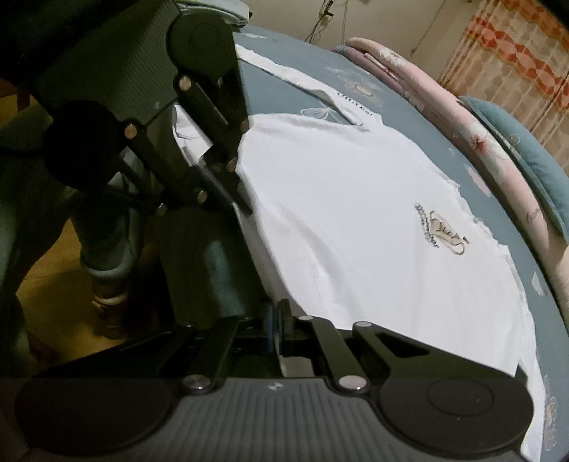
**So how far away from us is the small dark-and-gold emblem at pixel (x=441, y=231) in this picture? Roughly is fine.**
Approx. 12 in

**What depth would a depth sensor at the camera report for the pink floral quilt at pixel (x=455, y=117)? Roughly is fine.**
Approx. 30 in

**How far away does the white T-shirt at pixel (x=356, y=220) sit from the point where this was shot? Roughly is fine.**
Approx. 10 in

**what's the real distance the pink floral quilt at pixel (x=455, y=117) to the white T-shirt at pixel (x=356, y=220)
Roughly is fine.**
Approx. 37 in

